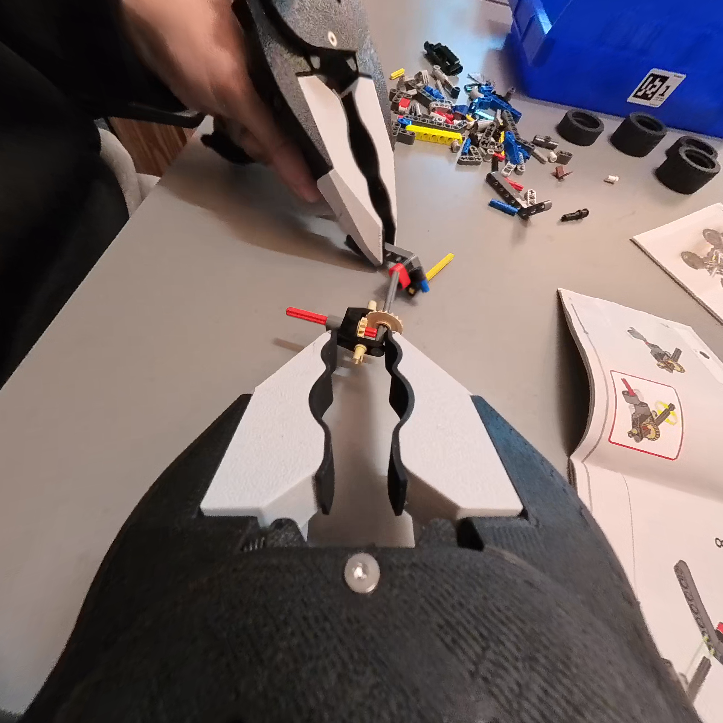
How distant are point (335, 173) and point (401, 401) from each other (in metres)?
0.133

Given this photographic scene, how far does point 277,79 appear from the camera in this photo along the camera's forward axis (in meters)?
0.138

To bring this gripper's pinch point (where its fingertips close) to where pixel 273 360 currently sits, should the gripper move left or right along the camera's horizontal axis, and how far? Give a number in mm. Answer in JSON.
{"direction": "left", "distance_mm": 50}

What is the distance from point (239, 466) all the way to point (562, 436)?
18.0cm

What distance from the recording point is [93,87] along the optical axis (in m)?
0.199

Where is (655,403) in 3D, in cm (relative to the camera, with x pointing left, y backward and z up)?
(-16.2, -16.8, -2.3)

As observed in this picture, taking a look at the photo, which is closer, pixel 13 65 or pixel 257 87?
pixel 257 87

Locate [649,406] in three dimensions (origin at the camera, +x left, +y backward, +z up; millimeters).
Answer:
(-158, -167, -25)

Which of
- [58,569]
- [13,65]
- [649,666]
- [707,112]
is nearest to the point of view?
[649,666]

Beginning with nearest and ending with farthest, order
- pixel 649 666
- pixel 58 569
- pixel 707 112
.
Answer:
pixel 649 666 → pixel 58 569 → pixel 707 112

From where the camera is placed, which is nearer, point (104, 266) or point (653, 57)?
point (104, 266)

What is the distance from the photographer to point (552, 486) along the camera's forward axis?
6.7 centimetres

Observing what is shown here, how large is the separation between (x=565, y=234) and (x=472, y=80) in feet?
0.820

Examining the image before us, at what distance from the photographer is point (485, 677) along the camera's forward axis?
40 mm

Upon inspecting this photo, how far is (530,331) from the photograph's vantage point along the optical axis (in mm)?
206

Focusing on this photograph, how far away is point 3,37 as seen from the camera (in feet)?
0.560

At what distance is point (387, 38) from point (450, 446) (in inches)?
20.50

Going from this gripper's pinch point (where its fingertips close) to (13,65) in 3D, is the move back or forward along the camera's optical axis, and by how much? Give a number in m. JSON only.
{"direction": "forward", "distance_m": 0.020}

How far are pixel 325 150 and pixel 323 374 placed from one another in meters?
0.127

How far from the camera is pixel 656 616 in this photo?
14.0 cm

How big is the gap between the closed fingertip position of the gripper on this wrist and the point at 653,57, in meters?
0.454

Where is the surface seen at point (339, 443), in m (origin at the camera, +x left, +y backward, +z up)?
(0.012, -0.158, -0.043)

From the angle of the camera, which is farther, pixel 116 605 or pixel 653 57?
pixel 653 57

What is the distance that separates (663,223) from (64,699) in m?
0.436

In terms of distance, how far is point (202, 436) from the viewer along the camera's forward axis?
3.12 inches

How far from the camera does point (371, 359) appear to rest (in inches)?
7.17

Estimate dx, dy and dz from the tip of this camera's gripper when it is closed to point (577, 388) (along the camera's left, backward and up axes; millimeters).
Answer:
(-137, -39, -31)
